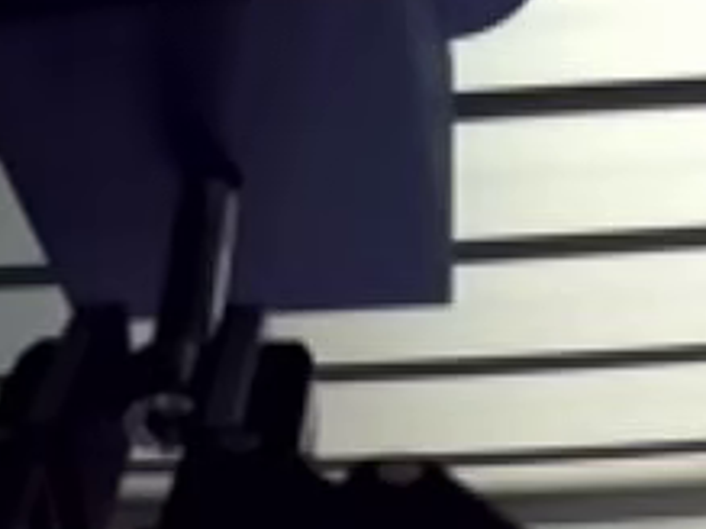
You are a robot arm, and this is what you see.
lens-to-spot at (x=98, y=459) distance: 15.6 centimetres
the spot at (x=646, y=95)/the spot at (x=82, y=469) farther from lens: the spot at (x=646, y=95)
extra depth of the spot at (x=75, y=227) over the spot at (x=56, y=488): 7.8 centimetres
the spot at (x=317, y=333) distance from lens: 35.3 centimetres
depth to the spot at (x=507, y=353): 35.4 centimetres
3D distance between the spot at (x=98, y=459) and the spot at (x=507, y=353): 21.3 centimetres
